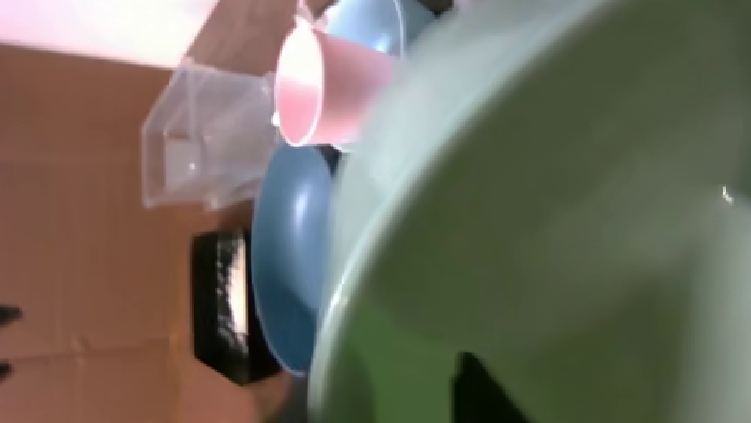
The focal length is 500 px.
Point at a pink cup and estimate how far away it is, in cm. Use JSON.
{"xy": [332, 73], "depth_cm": 29.8}
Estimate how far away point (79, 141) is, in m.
1.036
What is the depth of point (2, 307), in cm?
55.3
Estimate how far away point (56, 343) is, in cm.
97.9
